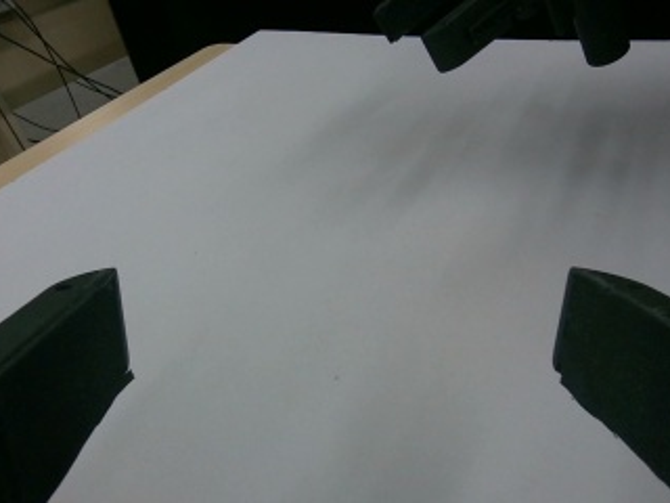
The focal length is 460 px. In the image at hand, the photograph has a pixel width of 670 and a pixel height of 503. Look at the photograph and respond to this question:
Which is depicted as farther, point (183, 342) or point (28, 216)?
point (28, 216)

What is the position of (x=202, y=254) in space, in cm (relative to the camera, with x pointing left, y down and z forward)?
(9.0, 0.2, 30.0)

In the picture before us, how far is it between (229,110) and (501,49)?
12.76 inches

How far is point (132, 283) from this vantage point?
282 mm

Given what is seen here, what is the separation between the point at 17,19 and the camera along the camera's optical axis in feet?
3.275

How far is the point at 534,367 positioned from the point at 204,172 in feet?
0.938

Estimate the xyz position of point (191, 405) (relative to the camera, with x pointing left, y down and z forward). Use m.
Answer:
(0.070, 0.075, 0.216)

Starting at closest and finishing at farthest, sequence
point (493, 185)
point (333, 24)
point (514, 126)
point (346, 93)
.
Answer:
point (493, 185), point (514, 126), point (346, 93), point (333, 24)

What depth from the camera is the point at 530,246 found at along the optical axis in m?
0.286

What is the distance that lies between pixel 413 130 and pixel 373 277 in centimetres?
18.6

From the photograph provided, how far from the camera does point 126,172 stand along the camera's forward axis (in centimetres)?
38.9

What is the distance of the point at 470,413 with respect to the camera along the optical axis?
0.206 m

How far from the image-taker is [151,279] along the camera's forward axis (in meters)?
0.284

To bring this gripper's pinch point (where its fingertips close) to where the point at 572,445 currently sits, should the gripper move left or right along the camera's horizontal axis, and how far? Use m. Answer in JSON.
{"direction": "right", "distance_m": 0.096}

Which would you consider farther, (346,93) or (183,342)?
(346,93)

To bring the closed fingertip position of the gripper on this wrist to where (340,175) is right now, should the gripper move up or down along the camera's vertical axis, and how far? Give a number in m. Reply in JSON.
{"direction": "up", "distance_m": 0.068}

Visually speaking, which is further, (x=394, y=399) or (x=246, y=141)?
(x=246, y=141)

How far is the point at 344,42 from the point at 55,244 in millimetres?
446

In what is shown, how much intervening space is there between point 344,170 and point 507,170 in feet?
0.404

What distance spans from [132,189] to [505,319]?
11.78 inches

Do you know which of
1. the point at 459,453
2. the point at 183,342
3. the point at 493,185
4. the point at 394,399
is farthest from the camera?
the point at 493,185

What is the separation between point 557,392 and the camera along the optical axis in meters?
0.212

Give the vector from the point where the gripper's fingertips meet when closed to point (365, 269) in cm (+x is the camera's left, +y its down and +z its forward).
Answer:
(-1.6, 0.3, 16.6)

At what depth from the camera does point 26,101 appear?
42.07 inches

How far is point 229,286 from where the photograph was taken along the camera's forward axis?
0.276 metres

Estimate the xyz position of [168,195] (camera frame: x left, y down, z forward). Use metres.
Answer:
(0.134, -0.045, 0.357)

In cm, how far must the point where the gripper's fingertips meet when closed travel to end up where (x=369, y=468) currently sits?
11.3
